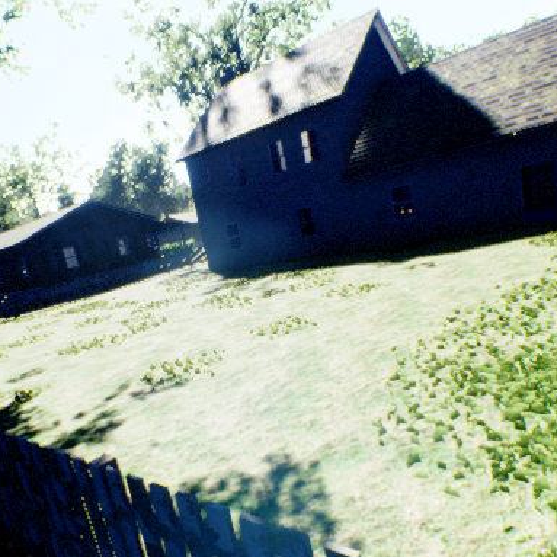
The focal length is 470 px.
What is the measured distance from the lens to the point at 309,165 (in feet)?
78.7

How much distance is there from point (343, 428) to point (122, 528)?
3.20m

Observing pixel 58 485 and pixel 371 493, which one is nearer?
pixel 58 485

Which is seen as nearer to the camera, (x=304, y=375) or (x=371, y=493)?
(x=371, y=493)

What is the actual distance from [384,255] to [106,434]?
15.0m

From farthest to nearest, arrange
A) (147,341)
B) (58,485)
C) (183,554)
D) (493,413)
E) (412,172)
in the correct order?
1. (412,172)
2. (147,341)
3. (493,413)
4. (58,485)
5. (183,554)

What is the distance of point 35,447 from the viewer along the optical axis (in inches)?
112

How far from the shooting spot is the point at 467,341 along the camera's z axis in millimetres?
7182

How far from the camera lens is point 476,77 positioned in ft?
72.8

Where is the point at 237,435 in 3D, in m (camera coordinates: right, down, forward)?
(-0.50, 1.89, 5.39)

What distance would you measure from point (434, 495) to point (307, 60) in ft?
86.9

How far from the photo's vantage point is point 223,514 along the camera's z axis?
5.96 ft

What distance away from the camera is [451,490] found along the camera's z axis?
3.71m

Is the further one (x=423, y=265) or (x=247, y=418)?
(x=423, y=265)

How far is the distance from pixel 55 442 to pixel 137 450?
61.6 inches

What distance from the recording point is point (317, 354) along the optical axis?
8.02 meters

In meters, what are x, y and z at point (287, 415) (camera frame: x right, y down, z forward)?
(0.09, 1.73, 5.74)

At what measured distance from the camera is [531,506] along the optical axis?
11.4ft

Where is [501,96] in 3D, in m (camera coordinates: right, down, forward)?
(8.58, -7.01, 20.47)

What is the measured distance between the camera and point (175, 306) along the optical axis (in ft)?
56.1

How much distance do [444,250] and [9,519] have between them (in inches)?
629

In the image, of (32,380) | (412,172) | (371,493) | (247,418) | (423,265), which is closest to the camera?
(371,493)

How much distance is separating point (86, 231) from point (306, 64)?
20219 mm
